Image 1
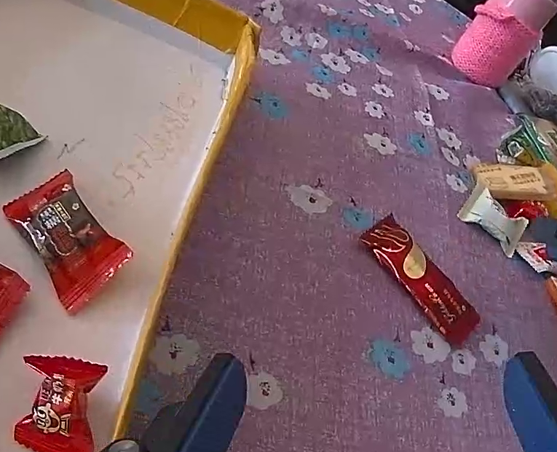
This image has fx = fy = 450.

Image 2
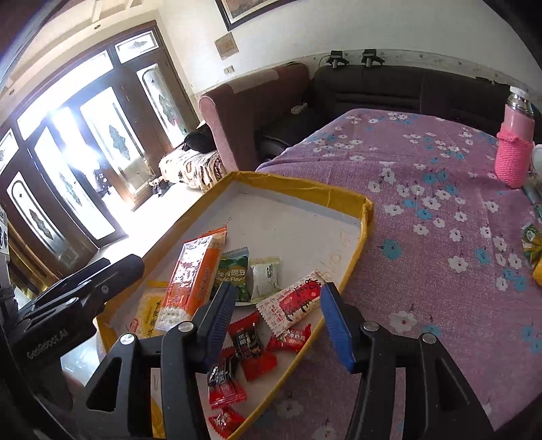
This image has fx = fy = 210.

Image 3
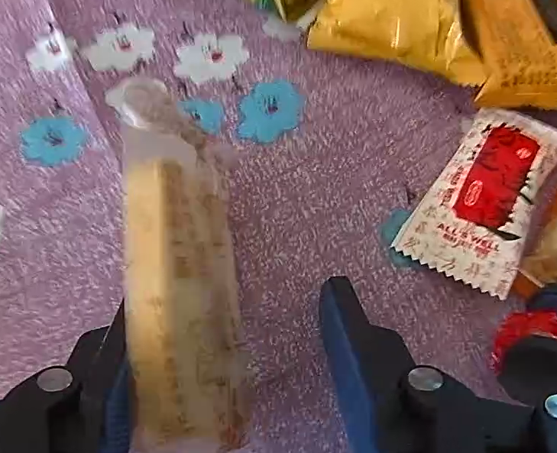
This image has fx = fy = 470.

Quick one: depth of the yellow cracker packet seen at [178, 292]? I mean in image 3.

9.5 centimeters

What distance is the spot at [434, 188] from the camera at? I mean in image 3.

14.6 centimeters

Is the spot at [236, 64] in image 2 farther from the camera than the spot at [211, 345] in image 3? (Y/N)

Y

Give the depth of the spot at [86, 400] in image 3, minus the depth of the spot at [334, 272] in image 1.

-16.2 centimeters

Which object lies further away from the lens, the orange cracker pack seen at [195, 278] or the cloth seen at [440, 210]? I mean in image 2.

the cloth

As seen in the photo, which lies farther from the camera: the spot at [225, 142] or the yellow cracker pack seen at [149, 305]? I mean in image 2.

the spot at [225, 142]

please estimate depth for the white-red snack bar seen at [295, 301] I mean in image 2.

18.0 centimeters

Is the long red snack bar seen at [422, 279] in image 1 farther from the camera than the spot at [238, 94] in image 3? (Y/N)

Y

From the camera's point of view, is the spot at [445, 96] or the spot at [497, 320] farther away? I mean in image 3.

the spot at [445, 96]

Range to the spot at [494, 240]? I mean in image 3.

12.8 centimeters

